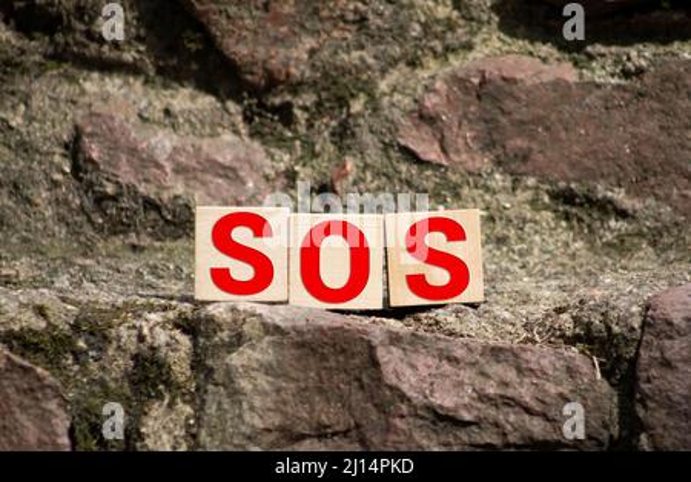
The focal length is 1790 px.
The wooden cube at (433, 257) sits 57.3cm from the camera.
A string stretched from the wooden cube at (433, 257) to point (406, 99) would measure 7.4cm.
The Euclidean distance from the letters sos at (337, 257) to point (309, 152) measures 6.7cm.
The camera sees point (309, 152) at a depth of 62.3cm.
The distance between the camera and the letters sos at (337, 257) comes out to 56.8cm.
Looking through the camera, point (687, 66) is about 61.6cm away.
